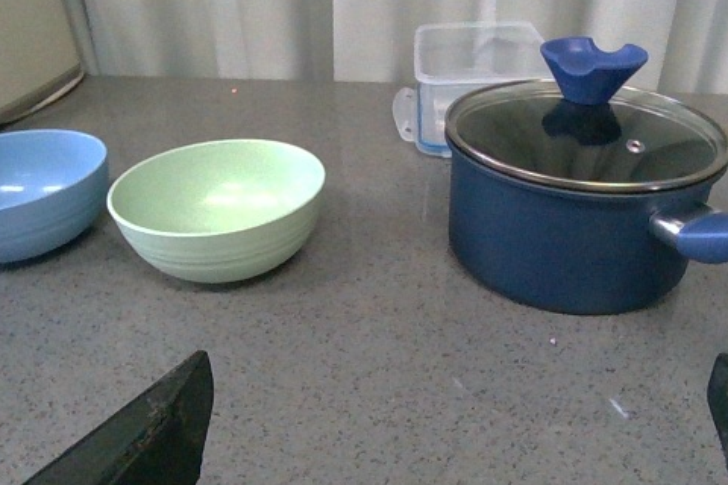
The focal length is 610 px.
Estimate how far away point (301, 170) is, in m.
0.42
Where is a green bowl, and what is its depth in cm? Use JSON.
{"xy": [219, 211], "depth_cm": 42.9}
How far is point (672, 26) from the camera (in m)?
0.70
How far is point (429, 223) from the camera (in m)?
0.45
